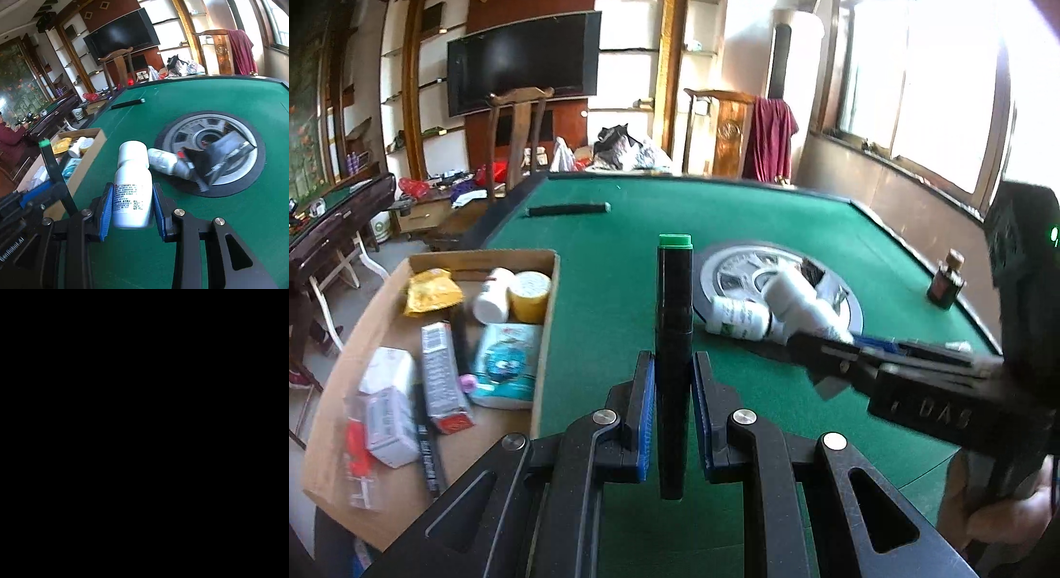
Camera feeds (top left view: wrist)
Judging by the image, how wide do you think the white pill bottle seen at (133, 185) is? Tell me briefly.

Just about 3.2 centimeters.

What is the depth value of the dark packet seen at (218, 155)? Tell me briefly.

16.1 centimeters.

